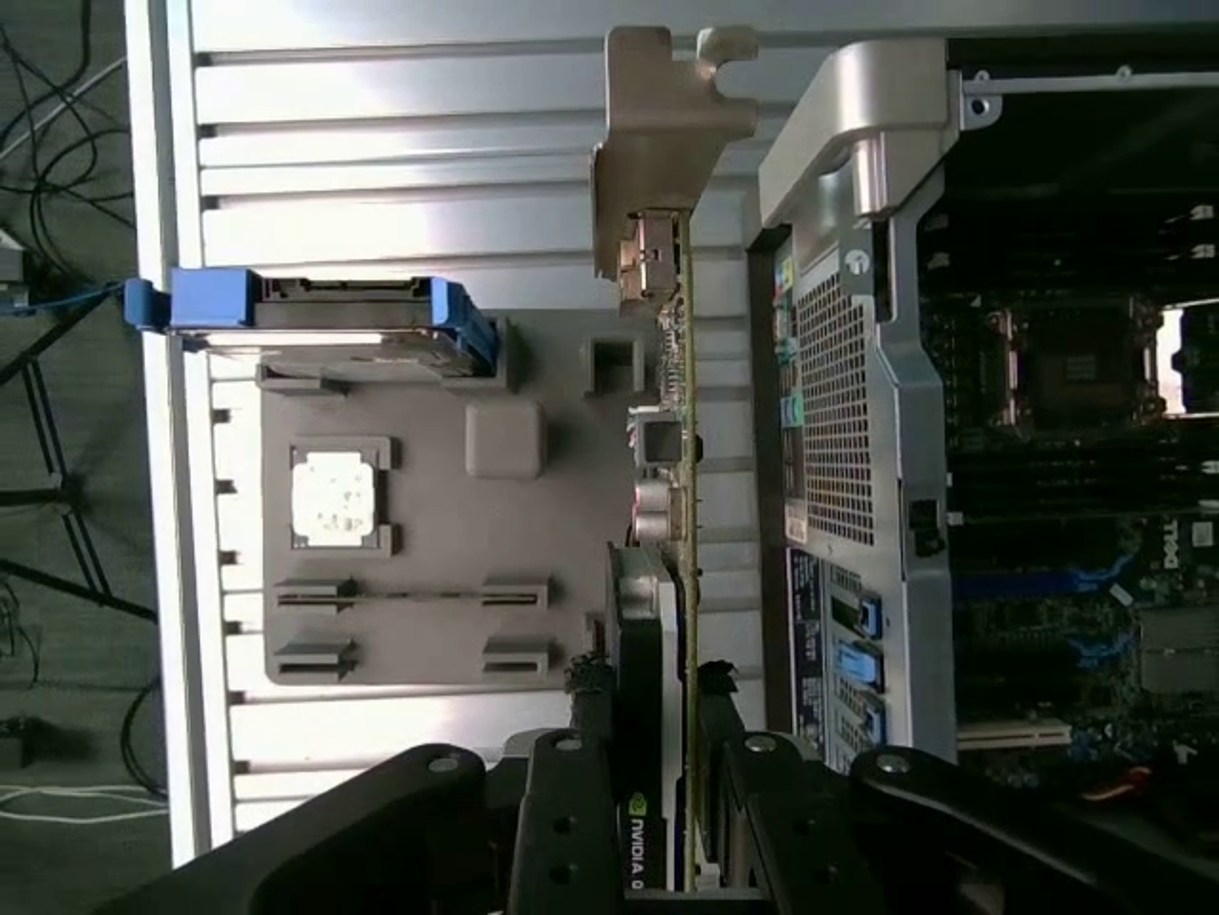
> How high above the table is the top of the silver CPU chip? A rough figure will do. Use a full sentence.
Measured up from the table, the highest point of the silver CPU chip is at 0.02 m.
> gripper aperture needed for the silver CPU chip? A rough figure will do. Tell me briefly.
For the silver CPU chip, the width is 0.04 m.
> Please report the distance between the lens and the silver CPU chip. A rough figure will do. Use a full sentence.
The distance from the camera to the silver CPU chip is 0.40 m.
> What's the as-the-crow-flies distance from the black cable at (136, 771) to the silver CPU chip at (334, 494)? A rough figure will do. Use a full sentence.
The distance from the black cable at (136, 771) to the silver CPU chip at (334, 494) is 1.19 m.
